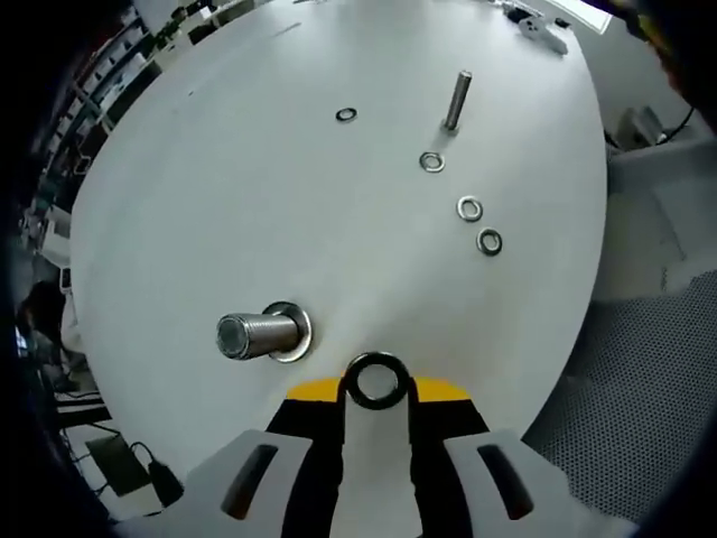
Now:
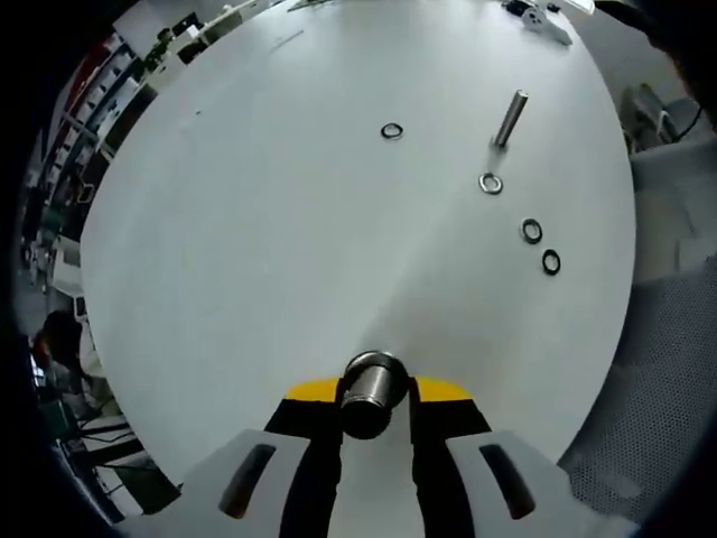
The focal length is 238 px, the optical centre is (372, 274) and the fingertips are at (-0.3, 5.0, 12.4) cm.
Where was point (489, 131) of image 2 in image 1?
[443, 117]
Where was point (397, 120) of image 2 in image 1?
[353, 105]
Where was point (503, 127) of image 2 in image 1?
[451, 109]
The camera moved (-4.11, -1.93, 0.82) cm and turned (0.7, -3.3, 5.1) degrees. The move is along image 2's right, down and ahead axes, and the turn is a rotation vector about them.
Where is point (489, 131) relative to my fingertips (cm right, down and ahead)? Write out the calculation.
Same point in image 1: (443, 117)
Lens distortion: too large to triangulate
Depth ≈ 16.2 cm
Right of the camera ≈ 10.1 cm
Down from the camera ≈ -12.4 cm
From the fingertips = (right, down, depth) - fingertips = (10.1, -12.4, 16.2) - (-0.3, 5.0, 12.4) = (10.4, -17.4, 3.8) cm
Is that point where the fingertips would close? no
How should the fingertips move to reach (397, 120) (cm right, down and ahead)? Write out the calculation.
Same point in image 1: (353, 105)
Lens distortion: too large to triangulate
Depth ≈ 17.4 cm
Right of the camera ≈ 2.1 cm
Down from the camera ≈ -13.2 cm
From the fingertips = (right, down, depth) - fingertips = (2.1, -13.2, 17.4) - (-0.3, 5.0, 12.4) = (2.4, -18.2, 5.0) cm
Is that point where the fingertips would close? no
